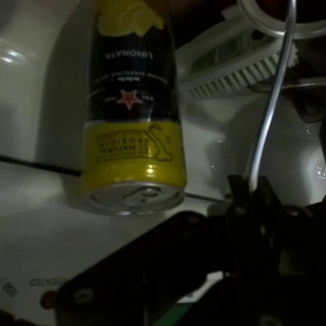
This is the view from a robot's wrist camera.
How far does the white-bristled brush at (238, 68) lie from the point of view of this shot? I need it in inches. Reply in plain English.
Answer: From the viewpoint of this photo, the white-bristled brush at (238, 68) is 9.6 in away.
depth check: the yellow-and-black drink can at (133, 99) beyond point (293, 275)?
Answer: yes
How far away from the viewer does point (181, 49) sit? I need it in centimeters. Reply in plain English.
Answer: The camera sees point (181, 49) at a depth of 25.6 cm.
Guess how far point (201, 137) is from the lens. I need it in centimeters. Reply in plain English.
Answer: From the lens, point (201, 137) is about 35.6 cm away.
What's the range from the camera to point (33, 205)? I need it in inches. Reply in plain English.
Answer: The distance between the lens and point (33, 205) is 7.2 in.
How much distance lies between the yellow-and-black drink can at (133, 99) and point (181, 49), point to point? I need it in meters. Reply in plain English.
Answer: Between the yellow-and-black drink can at (133, 99) and point (181, 49), the distance is 0.104 m.
